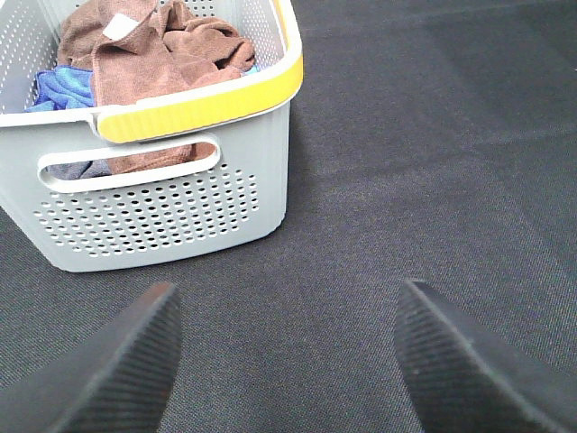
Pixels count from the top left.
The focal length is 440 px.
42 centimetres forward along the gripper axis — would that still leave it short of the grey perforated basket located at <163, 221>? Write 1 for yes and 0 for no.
0

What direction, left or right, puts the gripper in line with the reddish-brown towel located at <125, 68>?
My answer: left.

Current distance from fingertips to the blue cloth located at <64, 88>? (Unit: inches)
Distance is 17.3 inches.

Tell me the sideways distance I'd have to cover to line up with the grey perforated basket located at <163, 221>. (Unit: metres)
Roughly 0.098 metres to the left.

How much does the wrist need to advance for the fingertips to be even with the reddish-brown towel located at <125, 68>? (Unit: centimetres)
Something like 36.4 centimetres.

